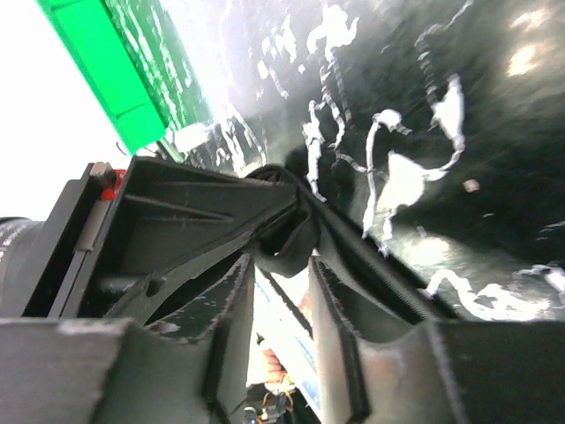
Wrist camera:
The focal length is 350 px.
- How far off is point [162, 30] from whoever took this picture (cm)? No need to be exact.
- 24 cm
- Work out how far point [63, 66] is from the camera's viewpoint. In cm, please. No need to be exact.
- 64 cm
- Guess how far point [304, 116] is from the lens. In cm, please. No need to be exact.
- 14 cm
- How far is point [207, 215] from me, looking through this camera (cm)? No need to be exact.
- 16 cm
- Which one is farther, camera-wise: point [337, 329] or point [56, 152]?
- Point [56, 152]
- Using depth, how far is point [207, 215] from point [63, 66] (cm)? No need to be exact.
- 68 cm
- does the camera sit more than 200 cm from point [16, 74]
Reply YES or NO.
- NO
